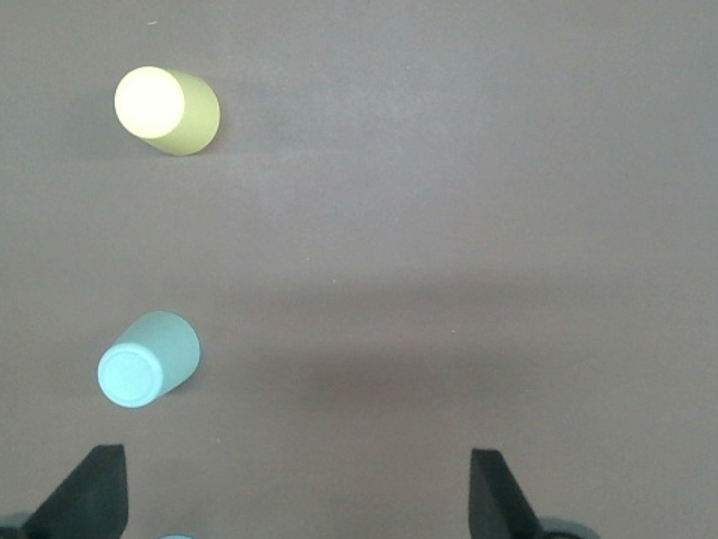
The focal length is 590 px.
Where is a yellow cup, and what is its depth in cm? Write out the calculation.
Position in the image: (166, 107)
Endpoints: (155, 145), (179, 71)
Size in pixels = √((179 - 155)² + (145 - 71)²) = 78 px
Physical size ≈ 6.4 cm
Distance from the camera = focal length × physical size / size in pixels = 590 × 6.4 / 78 = 48.4 cm
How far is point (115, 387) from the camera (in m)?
0.492
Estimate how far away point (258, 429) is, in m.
0.575
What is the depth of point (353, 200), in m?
0.547
